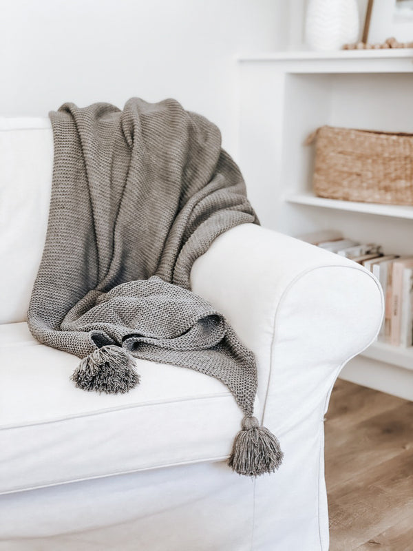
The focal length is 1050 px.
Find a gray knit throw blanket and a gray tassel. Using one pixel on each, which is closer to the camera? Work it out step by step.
Gray knit throw blanket: pixel (143, 255), depth ≈ 225.6 cm
Gray tassel: pixel (107, 371), depth ≈ 179.7 cm
Depths: 179.7 < 225.6
Answer: gray tassel
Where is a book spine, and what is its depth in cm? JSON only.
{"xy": [396, 302], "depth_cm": 271.0}
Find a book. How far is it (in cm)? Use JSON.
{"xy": [387, 290], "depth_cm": 272.7}
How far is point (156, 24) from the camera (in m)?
2.729
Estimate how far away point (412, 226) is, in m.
2.884
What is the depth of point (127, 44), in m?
2.686
